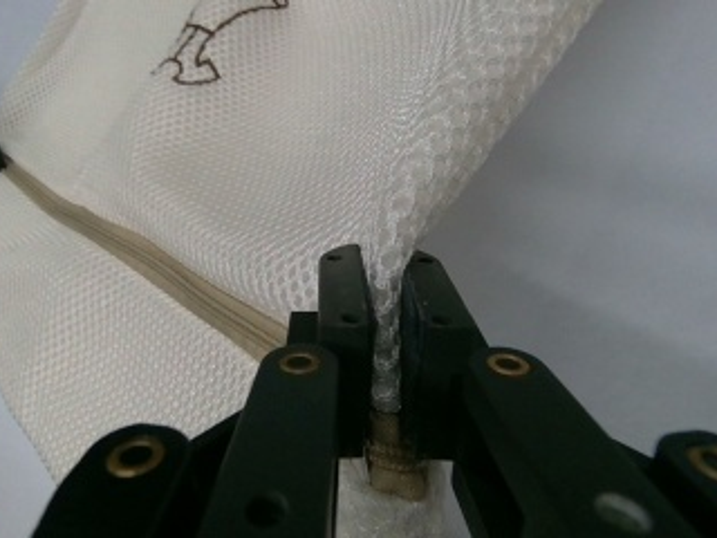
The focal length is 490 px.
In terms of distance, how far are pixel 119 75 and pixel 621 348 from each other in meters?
0.29

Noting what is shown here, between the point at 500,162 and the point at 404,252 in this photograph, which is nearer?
the point at 404,252

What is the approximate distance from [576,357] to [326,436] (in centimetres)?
10.6

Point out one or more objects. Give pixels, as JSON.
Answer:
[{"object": "mesh", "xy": [393, 303]}, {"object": "zipper", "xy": [151, 263]}]

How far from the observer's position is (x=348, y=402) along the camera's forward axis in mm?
81

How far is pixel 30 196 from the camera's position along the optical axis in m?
0.28

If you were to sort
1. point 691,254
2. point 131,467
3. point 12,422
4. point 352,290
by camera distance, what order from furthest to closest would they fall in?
point 12,422
point 691,254
point 352,290
point 131,467

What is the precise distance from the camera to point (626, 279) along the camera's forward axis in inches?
5.65

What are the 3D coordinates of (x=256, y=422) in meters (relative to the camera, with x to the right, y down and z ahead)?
(-0.013, 0.019, 0.060)

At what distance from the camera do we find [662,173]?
15.0 cm

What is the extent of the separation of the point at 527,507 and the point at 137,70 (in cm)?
30.1

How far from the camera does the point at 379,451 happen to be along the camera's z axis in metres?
0.09

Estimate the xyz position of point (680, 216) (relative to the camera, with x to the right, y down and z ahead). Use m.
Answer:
(0.092, -0.015, 0.144)

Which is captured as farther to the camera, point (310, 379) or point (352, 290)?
point (352, 290)

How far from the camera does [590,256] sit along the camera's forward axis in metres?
0.15

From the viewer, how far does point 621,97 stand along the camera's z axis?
164 mm

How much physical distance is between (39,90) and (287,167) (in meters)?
0.23

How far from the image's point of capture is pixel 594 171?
0.519ft
